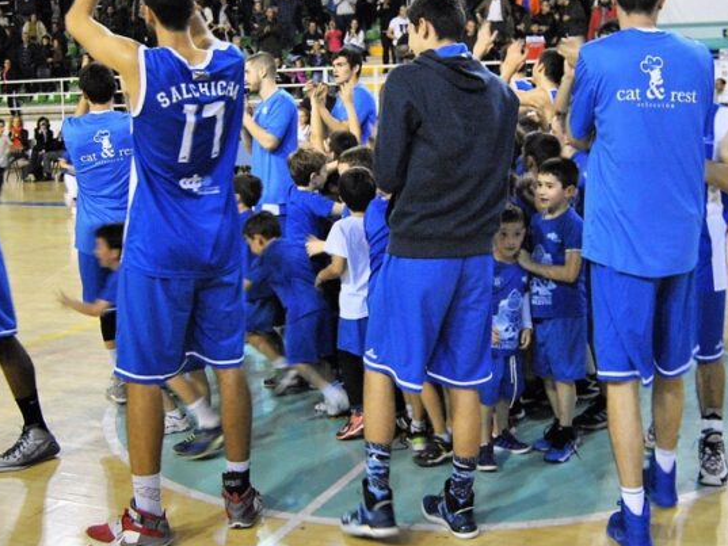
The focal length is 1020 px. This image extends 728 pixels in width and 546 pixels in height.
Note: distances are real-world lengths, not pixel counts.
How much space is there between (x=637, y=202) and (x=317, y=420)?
2.47 m

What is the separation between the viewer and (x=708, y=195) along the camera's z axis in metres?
4.69

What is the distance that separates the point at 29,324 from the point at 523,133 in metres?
4.36

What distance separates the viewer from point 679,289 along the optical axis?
379cm

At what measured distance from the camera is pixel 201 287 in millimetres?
3945

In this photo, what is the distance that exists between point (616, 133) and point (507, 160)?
421 mm

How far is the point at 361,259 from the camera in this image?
5.00 metres

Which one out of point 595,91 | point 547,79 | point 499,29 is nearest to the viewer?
point 595,91

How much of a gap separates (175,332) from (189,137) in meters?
0.74

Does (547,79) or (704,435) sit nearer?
(704,435)

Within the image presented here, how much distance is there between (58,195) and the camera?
19.0 m

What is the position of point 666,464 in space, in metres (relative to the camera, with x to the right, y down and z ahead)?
(1.23, 0.78, 4.16)

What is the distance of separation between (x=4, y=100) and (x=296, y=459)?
73.1 ft

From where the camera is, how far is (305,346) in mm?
5545

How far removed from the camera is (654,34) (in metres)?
3.66

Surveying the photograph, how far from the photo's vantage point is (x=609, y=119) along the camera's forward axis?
3689mm

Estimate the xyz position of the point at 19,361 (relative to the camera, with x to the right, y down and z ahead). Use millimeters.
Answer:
(-1670, 427, 4970)

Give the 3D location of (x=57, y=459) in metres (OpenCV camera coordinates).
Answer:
(-1.51, 0.92, 5.06)

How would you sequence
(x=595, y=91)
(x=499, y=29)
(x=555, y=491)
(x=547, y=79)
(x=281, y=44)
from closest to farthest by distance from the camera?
(x=595, y=91) → (x=555, y=491) → (x=547, y=79) → (x=499, y=29) → (x=281, y=44)

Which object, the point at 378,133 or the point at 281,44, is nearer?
the point at 378,133

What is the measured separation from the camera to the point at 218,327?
399 centimetres

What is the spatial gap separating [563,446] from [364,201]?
1499 millimetres

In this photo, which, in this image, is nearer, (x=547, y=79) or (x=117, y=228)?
(x=117, y=228)
